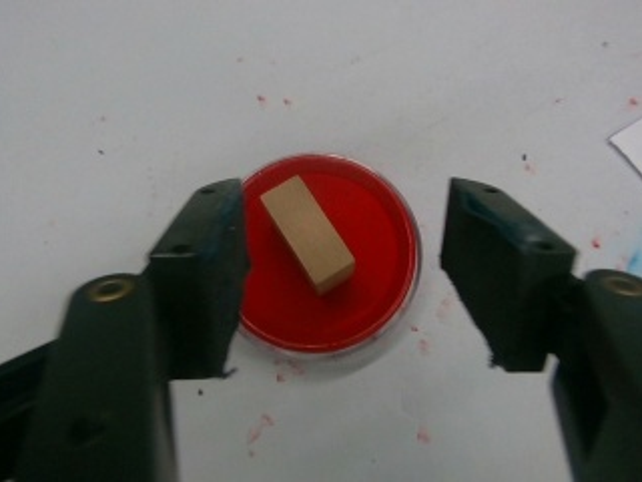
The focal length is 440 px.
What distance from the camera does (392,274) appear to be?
15.9cm

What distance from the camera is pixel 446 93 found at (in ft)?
0.648

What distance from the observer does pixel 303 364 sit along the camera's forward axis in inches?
6.45

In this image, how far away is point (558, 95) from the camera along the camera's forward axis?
0.196m

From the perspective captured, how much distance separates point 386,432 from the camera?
0.514 ft

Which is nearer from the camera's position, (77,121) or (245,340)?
(245,340)

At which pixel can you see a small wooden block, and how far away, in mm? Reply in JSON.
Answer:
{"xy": [305, 233], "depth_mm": 139}

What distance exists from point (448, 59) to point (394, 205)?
86 mm

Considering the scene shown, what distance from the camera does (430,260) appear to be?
0.574ft

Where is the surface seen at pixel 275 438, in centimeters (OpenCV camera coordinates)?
(-1.6, 7.1, 15.6)

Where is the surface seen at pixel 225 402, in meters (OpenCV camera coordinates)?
(-0.035, 0.060, 0.160)

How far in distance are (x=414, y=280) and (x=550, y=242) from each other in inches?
3.19

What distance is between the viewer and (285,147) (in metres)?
0.191

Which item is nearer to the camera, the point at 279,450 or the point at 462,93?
the point at 279,450

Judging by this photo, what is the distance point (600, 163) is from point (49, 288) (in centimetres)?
23.6

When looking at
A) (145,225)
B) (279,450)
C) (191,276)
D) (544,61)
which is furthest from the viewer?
(544,61)

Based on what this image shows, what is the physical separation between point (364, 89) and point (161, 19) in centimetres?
10.6

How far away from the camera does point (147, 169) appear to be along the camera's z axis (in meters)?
0.189
